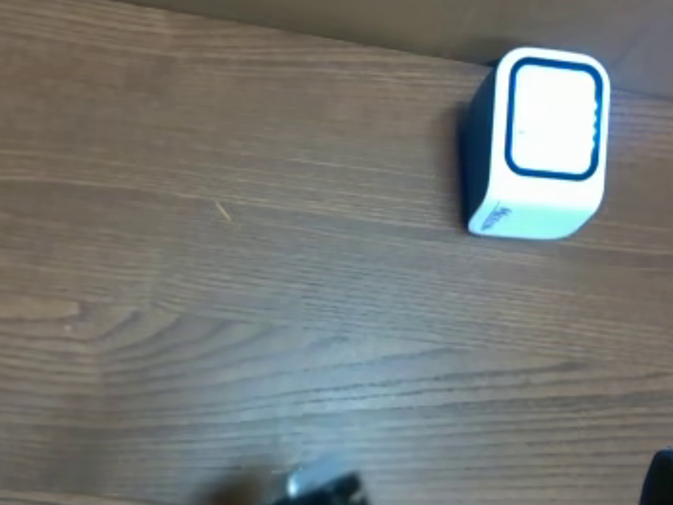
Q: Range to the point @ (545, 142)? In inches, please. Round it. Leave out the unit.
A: 18
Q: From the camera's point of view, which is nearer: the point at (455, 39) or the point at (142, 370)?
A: point at (142, 370)
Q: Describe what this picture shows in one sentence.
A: A white and dark box-shaped object with rounded corners sits on a brown wood-grain surface, with blurry dark parts at the bottom edge and lower right corner.
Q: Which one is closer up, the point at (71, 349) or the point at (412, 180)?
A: point at (71, 349)
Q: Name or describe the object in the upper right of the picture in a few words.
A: A white and dark rounded box-shaped device
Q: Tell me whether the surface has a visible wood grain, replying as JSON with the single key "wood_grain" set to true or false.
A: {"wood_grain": true}
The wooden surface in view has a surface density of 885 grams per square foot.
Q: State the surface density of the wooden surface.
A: The wooden surface has a surface density of 885 grams per square foot.
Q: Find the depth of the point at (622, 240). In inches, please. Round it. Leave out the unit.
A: 21
